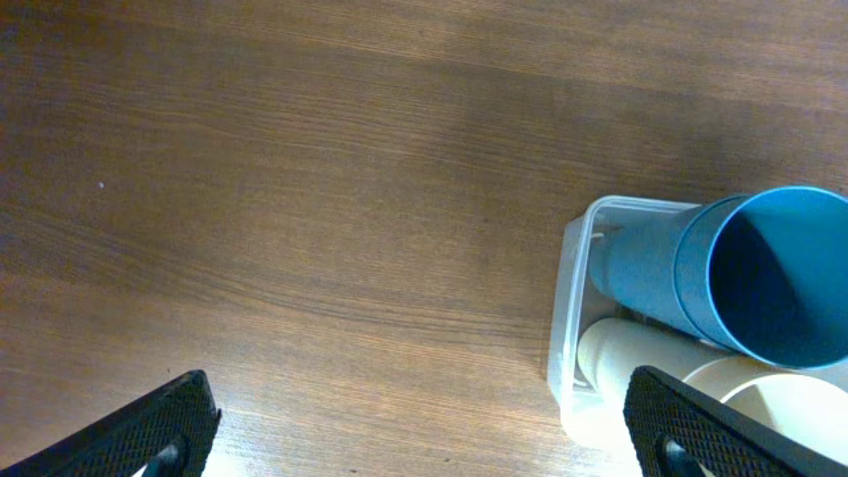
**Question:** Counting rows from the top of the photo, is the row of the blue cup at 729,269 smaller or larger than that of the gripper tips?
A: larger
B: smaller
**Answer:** B

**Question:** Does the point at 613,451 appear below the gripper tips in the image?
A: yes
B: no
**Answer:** A

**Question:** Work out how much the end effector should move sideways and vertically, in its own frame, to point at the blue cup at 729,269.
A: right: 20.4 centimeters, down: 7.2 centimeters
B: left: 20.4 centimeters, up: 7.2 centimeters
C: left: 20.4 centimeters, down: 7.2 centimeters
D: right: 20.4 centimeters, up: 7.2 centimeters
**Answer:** A

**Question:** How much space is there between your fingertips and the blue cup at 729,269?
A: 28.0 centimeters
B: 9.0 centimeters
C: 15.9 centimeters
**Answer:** A

